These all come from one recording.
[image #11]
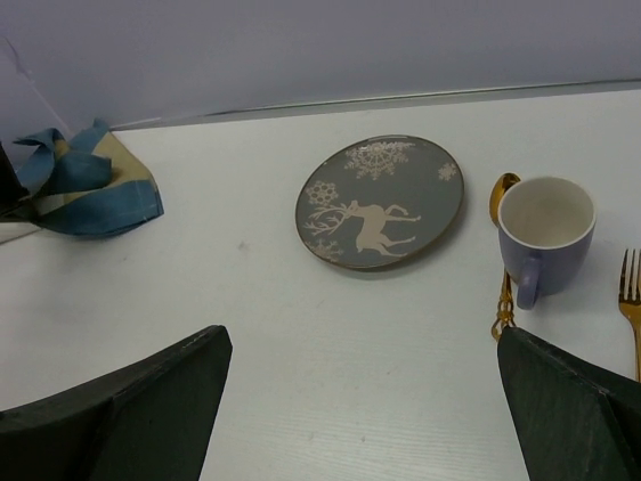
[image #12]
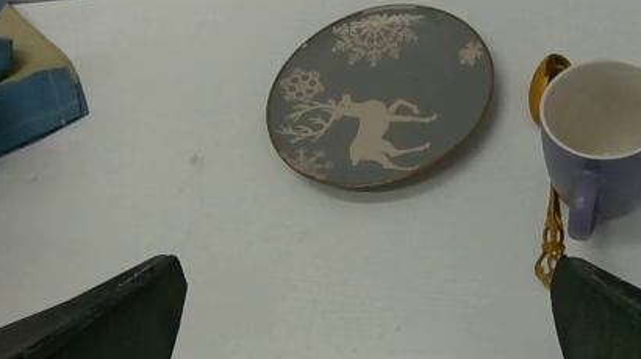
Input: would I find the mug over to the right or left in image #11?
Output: right
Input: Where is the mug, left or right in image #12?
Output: right
